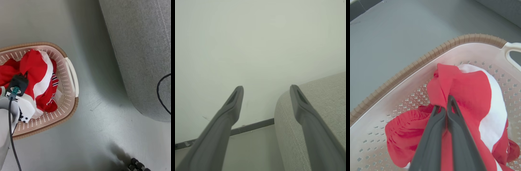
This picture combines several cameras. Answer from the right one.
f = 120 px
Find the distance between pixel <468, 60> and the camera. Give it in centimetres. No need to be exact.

21 centimetres.

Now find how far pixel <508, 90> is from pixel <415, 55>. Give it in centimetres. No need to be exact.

29 centimetres.

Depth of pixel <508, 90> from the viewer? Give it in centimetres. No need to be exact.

19 centimetres.

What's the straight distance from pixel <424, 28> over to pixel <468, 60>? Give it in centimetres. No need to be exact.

27 centimetres.

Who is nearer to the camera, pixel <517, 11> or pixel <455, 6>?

Pixel <517, 11>.

